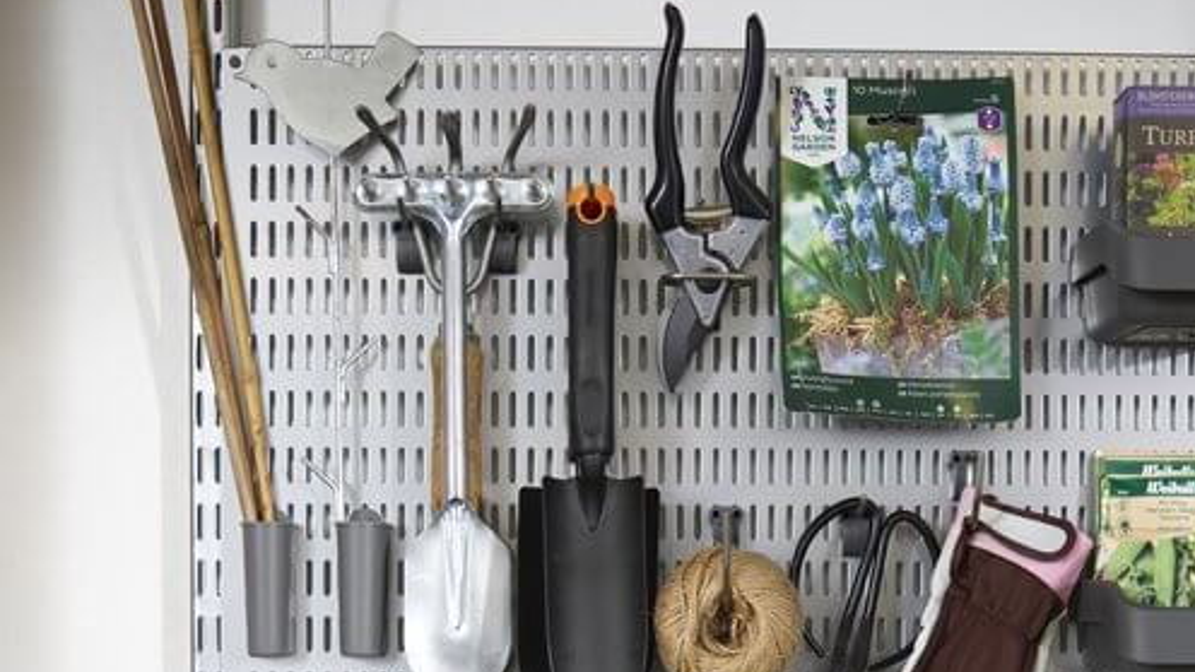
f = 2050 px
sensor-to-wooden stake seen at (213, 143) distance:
118.7 cm
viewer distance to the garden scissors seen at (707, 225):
116.9 cm
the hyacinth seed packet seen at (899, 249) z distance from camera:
117.2 cm
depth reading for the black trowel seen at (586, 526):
115.5 cm
